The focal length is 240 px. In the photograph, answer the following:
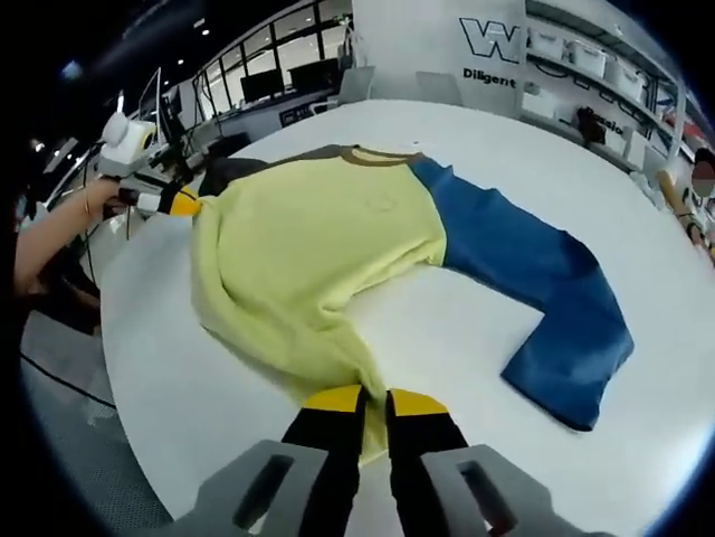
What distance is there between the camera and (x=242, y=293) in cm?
17.3

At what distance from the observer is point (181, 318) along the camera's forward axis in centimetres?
17.2

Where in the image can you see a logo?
(492, 45)

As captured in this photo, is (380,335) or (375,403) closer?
(375,403)

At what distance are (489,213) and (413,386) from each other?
0.192 metres

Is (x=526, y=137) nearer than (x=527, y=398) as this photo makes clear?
No

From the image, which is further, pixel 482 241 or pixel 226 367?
pixel 482 241

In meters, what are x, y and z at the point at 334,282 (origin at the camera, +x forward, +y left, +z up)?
(0.171, 0.026, -0.001)

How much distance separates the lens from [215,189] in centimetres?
31.6

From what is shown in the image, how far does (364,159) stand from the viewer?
0.326 metres

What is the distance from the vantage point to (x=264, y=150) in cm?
45.6

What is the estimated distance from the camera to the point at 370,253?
7.55 inches

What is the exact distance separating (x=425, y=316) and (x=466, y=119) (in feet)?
2.207

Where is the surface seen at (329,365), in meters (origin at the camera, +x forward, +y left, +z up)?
(0.131, 0.025, -0.050)

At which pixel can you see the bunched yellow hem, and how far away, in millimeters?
[336, 358], 131 millimeters

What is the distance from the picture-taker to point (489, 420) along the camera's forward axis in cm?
10.8

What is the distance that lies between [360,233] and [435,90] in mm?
1868

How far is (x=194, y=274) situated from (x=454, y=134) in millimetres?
522

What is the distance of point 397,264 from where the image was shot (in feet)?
0.589

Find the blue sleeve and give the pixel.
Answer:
(536, 291)
